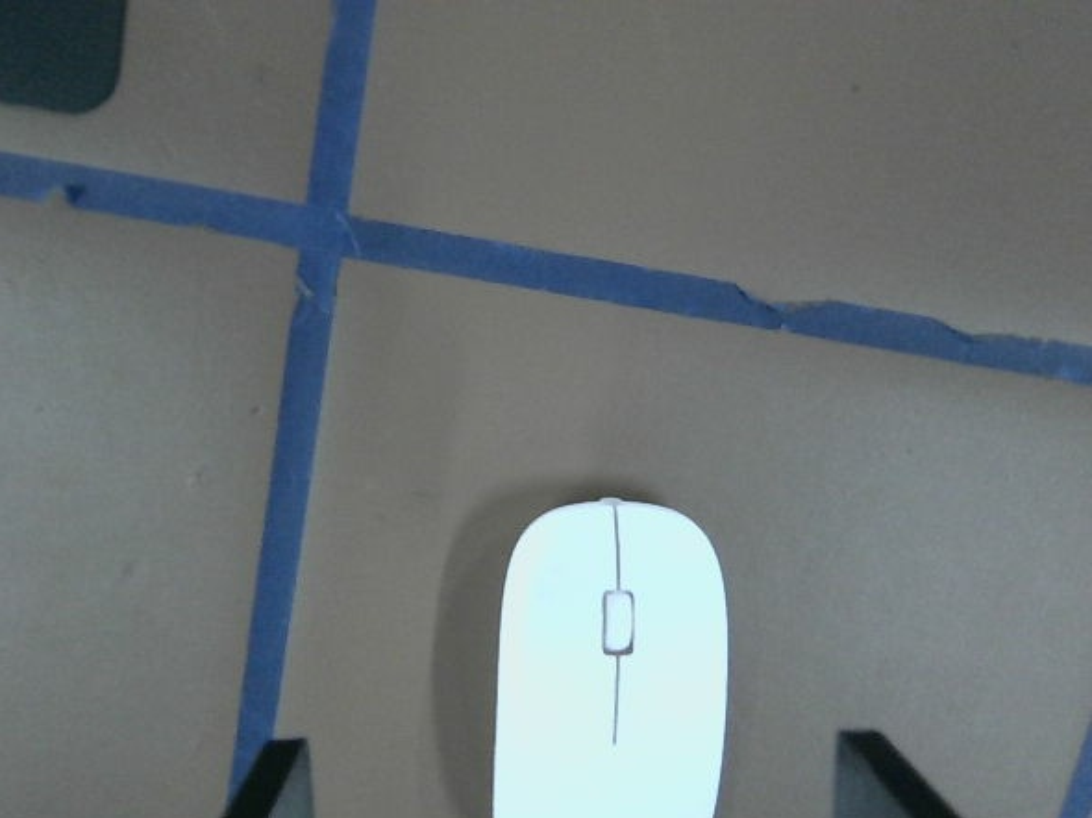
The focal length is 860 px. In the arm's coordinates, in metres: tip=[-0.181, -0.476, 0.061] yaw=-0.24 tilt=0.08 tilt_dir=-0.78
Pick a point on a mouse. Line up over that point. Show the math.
Mouse: pixel (613, 611)
Going straight down, the gripper lands at: (538, 650)
Gap right in the picture ≈ 0.018 m
Gap up in the picture ≈ 0.009 m
Picture right, in the arm's axes = (cos(yaw), sin(yaw)) = (cos(-0.24), sin(-0.24)) = (0.971, -0.238)
Picture up, in the arm's axes = (-sin(yaw), cos(yaw)) = (0.238, 0.971)
Move = gap right × picture right + gap up × picture up = 0.018 × (0.971, -0.238) + 0.009 × (0.238, 0.971) = (0.020, 0.004) m
Target = tip + move = (-0.181, -0.476) + (0.020, 0.004) = (-0.161, -0.472) m
Length of the move = √(0.020² + 0.004²) = 0.02040 m
Lined up before the move (within 0.02 m)? 0.02040 ≥ 0.02, so no
